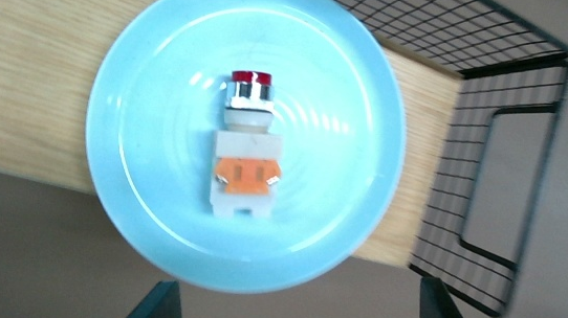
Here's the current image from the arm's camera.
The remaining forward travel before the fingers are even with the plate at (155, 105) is 7 cm.
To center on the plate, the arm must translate left.
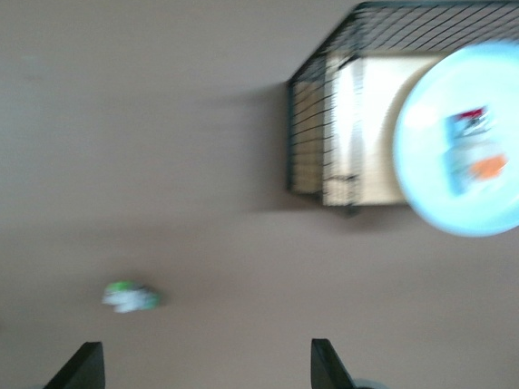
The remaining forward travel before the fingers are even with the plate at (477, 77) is 19 cm.
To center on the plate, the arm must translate right.
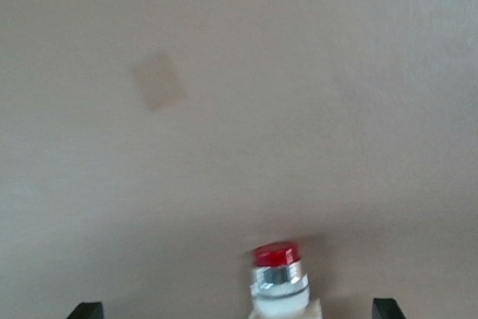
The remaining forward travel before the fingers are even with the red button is 6 cm.
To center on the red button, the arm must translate right.
